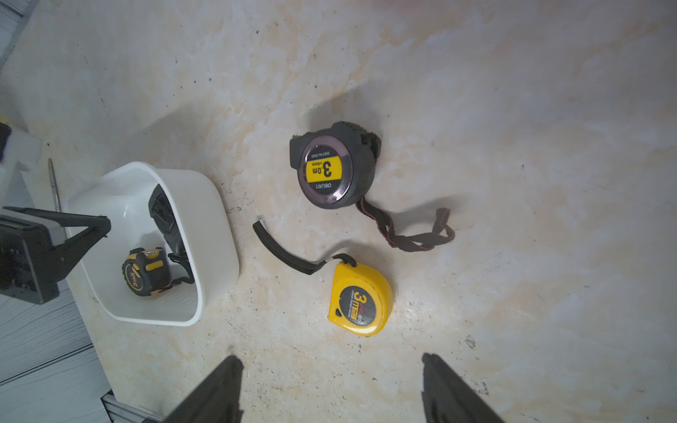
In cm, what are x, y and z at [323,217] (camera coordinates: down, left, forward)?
(-0.6, 1.0, 23.2)

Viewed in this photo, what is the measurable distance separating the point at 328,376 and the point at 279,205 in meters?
0.193

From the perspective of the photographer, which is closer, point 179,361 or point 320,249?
point 320,249

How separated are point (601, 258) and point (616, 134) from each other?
0.072 meters

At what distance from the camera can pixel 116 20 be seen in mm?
286

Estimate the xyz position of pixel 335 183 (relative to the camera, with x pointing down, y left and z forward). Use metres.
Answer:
(-0.028, -0.001, 0.177)

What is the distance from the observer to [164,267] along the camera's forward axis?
1.117 ft

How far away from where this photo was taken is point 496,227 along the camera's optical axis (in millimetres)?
174

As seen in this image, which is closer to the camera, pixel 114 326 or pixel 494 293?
pixel 494 293

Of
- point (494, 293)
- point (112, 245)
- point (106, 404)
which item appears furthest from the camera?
point (106, 404)

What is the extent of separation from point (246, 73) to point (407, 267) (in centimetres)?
22.8

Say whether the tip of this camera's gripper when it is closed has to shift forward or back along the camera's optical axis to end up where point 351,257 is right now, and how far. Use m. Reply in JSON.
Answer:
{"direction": "forward", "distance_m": 0.121}

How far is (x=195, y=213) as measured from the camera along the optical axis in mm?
237

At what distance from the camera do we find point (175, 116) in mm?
282

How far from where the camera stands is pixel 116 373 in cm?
55.4

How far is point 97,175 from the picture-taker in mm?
388

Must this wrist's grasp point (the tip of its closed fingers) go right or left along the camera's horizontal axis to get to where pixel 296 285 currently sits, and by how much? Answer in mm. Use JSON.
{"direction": "left", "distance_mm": 42}

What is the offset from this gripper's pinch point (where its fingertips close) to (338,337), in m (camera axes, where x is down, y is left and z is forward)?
(0.063, -0.004, 0.164)

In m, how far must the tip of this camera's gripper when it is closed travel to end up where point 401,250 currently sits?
0.131

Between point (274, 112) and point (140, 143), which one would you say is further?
point (140, 143)

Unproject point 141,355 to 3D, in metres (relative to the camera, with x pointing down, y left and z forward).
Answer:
(0.244, 0.386, 0.475)

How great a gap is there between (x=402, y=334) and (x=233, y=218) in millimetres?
220

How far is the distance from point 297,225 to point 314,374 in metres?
0.172

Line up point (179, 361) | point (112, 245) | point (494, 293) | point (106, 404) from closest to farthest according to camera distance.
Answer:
point (494, 293) → point (112, 245) → point (179, 361) → point (106, 404)

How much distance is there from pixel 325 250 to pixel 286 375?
18.0cm

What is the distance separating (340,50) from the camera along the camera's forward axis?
190 mm

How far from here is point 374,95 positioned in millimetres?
187
